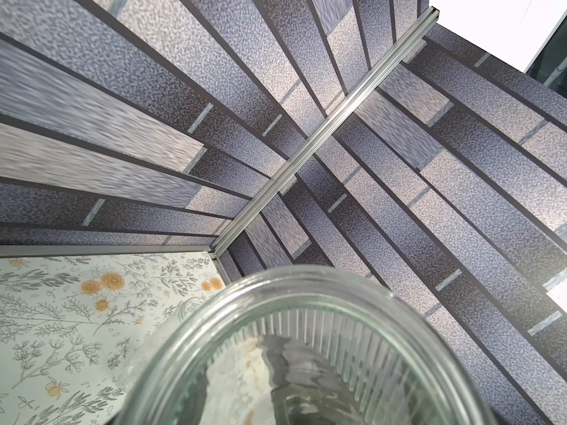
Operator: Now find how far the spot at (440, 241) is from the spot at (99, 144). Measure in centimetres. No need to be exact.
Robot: That's roughly 73 centimetres.
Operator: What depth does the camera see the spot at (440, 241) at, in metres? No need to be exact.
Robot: About 0.56 metres from the camera.
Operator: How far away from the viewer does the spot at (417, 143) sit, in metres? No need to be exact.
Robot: Around 0.61 metres.
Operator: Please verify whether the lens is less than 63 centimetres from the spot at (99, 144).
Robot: yes
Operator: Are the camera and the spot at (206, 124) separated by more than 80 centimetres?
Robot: no
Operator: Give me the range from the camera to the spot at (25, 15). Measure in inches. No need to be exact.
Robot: Approximately 11 inches.
